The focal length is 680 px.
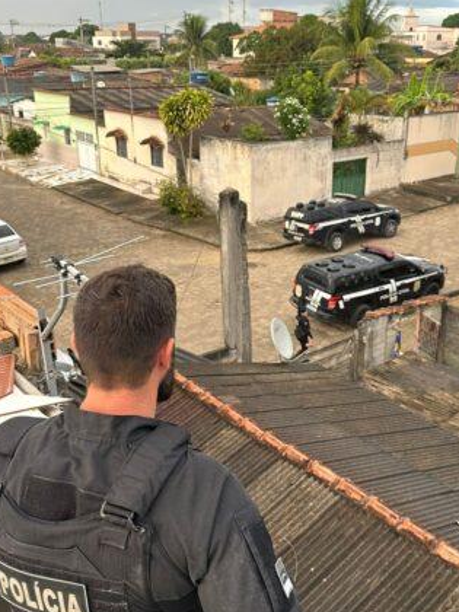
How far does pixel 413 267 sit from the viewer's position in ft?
52.3

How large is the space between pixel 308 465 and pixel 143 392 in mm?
4147

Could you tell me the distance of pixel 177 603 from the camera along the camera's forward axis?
4.96 feet

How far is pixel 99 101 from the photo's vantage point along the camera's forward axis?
93.9 feet

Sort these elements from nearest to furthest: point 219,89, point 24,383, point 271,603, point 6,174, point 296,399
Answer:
1. point 271,603
2. point 24,383
3. point 296,399
4. point 6,174
5. point 219,89

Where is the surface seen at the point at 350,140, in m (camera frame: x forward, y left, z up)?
(24.54, -4.39, 5.99)

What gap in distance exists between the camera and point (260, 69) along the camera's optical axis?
1973 inches

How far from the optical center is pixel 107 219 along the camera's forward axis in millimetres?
23612

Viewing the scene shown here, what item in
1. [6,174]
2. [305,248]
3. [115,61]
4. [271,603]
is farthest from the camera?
[115,61]

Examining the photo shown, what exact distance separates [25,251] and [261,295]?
6.85m

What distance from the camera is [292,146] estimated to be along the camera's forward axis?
2207 centimetres

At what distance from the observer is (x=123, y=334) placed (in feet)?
5.17

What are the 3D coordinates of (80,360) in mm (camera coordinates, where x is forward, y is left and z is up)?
(1612, 349, -129)

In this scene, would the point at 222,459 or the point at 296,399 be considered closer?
the point at 222,459

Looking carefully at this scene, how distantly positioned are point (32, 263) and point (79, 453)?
1886cm

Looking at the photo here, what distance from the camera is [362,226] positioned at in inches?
799

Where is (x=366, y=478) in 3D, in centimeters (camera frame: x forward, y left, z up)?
(557, -114, -143)

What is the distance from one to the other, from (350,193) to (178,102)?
7.06m

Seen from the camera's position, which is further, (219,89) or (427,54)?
(427,54)

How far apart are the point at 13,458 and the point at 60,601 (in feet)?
1.15

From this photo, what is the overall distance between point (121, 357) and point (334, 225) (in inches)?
728

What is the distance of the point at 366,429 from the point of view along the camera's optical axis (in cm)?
725

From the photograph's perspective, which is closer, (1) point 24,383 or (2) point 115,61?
(1) point 24,383
